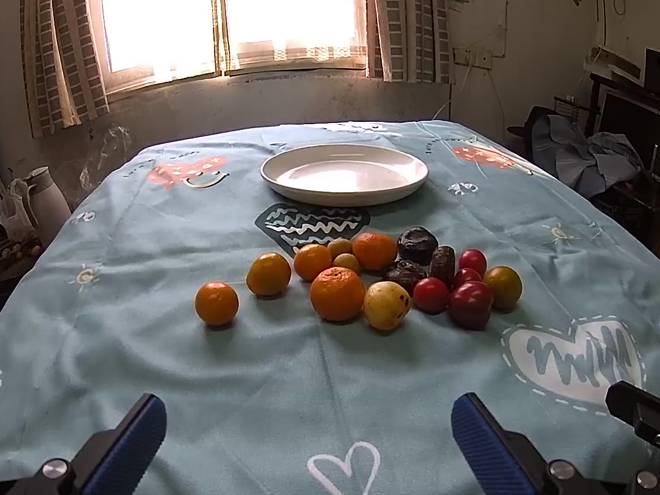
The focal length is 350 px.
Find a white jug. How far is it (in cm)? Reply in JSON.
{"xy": [44, 195], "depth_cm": 84.1}
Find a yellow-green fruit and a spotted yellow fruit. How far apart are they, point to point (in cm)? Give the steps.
Yellow-green fruit: at (502, 286), depth: about 28.0 cm
Spotted yellow fruit: at (386, 305), depth: about 26.9 cm
Gap across the image: about 11.4 cm
Depth gap = 28.0 - 26.9 = 1.1 cm
Straight-line distance = sqrt(gap across the image^2 + depth gap^2) = sqrt(11.4^2 + 1.1^2) = 11.5 cm
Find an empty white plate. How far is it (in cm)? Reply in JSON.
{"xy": [344, 172], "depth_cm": 55.2}
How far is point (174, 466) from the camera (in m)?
0.188
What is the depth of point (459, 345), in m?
0.261
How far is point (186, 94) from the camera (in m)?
1.122
